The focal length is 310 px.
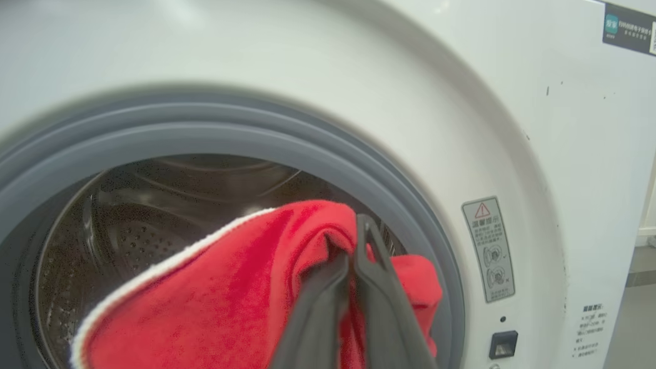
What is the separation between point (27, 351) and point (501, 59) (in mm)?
371

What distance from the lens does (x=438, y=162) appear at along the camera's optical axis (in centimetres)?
17.8

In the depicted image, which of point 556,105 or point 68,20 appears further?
point 556,105

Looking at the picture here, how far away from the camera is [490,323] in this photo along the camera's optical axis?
0.216 meters

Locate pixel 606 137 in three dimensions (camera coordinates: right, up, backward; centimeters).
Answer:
(18.1, 3.0, -18.0)

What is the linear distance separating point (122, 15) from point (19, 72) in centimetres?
4.8

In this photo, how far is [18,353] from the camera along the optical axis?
21.8 centimetres

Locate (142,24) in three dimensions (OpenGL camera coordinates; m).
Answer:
(-0.081, 0.070, -0.133)

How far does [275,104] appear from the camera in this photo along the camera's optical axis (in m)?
0.154

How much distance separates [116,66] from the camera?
0.134 m

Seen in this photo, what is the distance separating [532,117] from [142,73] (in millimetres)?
203

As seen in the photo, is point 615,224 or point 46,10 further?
point 615,224

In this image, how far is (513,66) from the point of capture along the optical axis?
157 millimetres

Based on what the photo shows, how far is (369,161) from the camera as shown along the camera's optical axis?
0.167m

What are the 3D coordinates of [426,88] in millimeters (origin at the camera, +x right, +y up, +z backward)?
(54, 53, -164)

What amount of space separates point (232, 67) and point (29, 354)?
0.860ft

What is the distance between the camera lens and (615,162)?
0.611ft

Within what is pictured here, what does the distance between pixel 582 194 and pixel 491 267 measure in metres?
0.076

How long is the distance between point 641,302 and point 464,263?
1306 mm

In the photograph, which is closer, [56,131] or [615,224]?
[56,131]

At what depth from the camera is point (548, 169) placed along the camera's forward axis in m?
0.177
